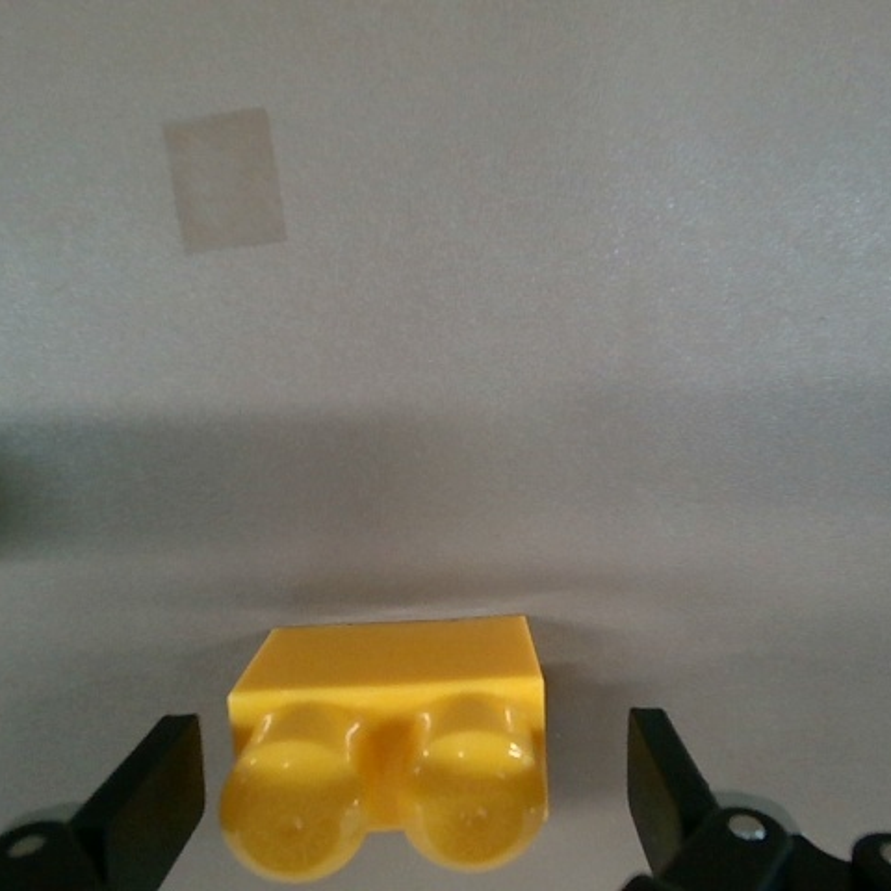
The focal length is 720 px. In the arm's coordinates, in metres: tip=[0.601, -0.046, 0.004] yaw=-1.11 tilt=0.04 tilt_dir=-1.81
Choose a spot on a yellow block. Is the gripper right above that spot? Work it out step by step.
Yellow block: at (388, 765)
Spot straight below the gripper: (419, 725)
Gap right in the image ≈ -0.004 m
Gap up in the image ≈ 0.004 m
Image right, in the arm's axes = (cos(yaw), sin(yaw)) = (cos(-1.11), sin(-1.11)) = (0.445, -0.896)
Image up, in the arm's axes = (-sin(yaw), cos(yaw)) = (0.896, 0.445)
Move = gap right × image right + gap up × image up = -0.004 × (0.445, -0.896) + 0.004 × (0.896, 0.445) = (0.002, 0.005) m
Target = tip + move = (0.601, -0.046) + (0.002, 0.005) = (0.603, -0.041) m
Distance to move = √(0.002² + 0.005²) = 0.005 m
Lined up (within 0.02 m)? 0.005 < 0.02, so yes
